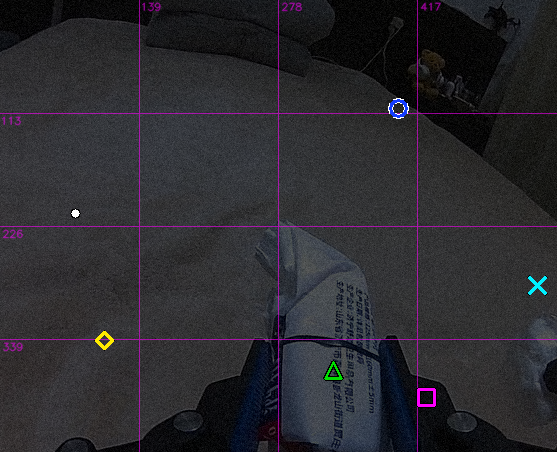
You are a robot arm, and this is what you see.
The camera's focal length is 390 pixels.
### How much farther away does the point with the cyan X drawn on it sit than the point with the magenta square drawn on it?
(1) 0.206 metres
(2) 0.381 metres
(2)

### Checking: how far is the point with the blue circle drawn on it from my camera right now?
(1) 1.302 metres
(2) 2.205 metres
(1)

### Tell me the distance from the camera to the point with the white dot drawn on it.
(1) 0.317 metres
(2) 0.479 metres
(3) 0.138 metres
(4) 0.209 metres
(1)

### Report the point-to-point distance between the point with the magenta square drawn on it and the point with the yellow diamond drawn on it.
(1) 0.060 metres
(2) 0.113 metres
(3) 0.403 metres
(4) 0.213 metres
(4)

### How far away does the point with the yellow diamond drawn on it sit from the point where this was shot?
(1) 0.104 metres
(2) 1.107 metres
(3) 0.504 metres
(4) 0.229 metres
(4)

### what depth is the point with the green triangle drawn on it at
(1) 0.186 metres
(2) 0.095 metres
(2)

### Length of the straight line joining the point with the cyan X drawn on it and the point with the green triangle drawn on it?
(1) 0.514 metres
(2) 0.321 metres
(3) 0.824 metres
(1)

